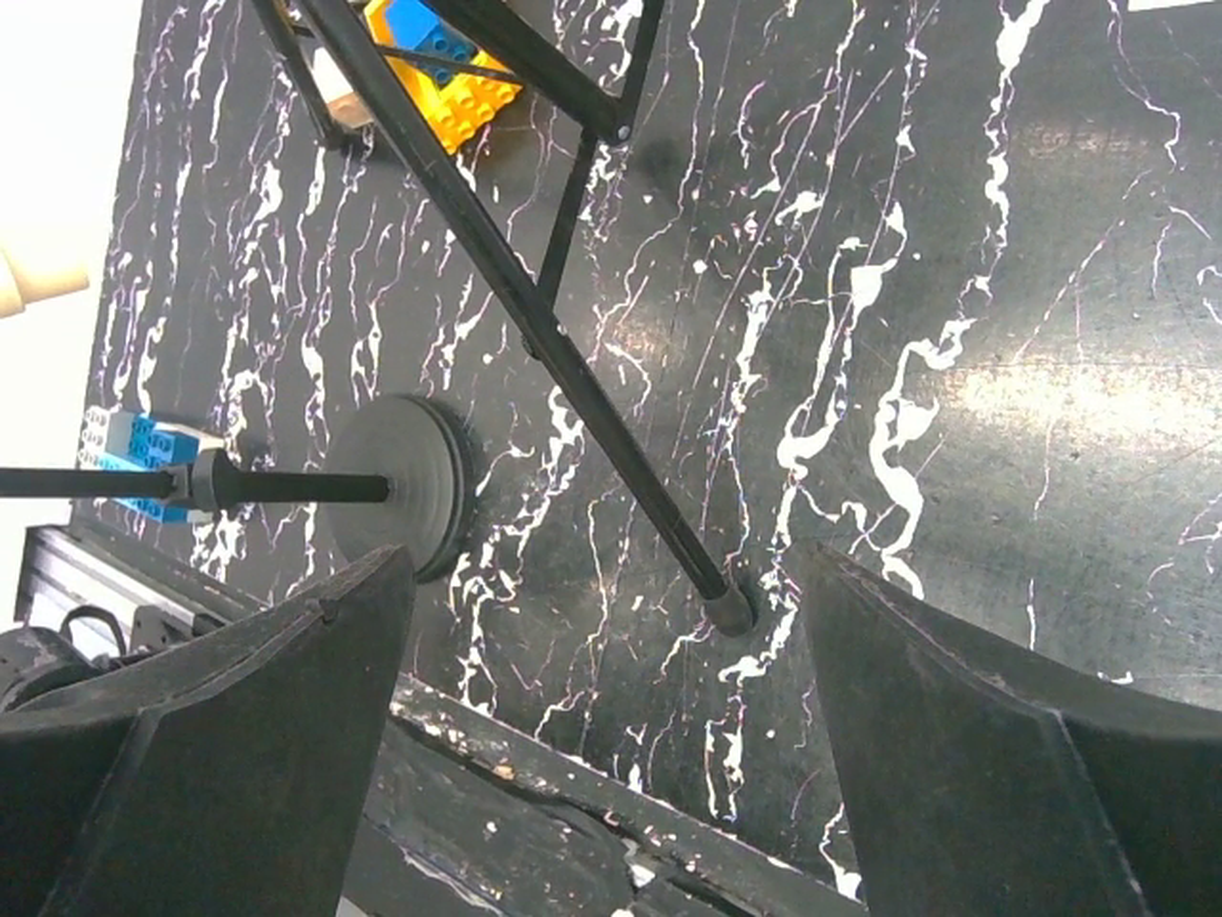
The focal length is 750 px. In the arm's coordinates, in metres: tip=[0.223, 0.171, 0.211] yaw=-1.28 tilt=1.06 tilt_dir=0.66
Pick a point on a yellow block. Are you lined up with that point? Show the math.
Yellow block: pixel (455, 109)
Going straight down, the gripper lands at: (859, 547)
Error right in the image: about -0.207 m
Error up in the image: about 0.239 m
Image right, in the arm's axes = (cos(yaw), sin(yaw)) = (cos(-1.28), sin(-1.28)) = (0.287, -0.958)
Image up, in the arm's axes = (-sin(yaw), cos(yaw)) = (0.958, 0.287)
Move = error right * image right + error up * image up = -0.207 * (0.287, -0.958) + 0.239 * (0.958, 0.287) = (0.170, 0.267) m
New position = tip + move = (0.223, 0.171) + (0.170, 0.267) = (0.393, 0.438) m
Distance to move = sqrt(0.170^2 + 0.267^2) = 0.317 m
Lined up (within 0.02 m)? 0.317 >= 0.02, so no
